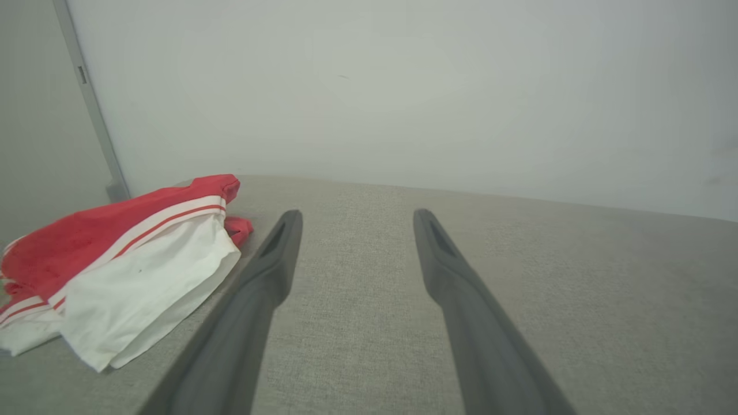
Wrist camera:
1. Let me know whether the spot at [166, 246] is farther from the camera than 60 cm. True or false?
false
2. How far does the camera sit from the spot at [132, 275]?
around 22.6 cm
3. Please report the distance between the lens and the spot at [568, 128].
around 57.8 cm
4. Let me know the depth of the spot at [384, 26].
around 53.0 cm
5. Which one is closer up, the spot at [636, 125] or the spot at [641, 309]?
the spot at [641, 309]
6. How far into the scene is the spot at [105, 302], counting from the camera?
around 20.5 cm
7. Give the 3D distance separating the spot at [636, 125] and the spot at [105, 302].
around 87.1 cm
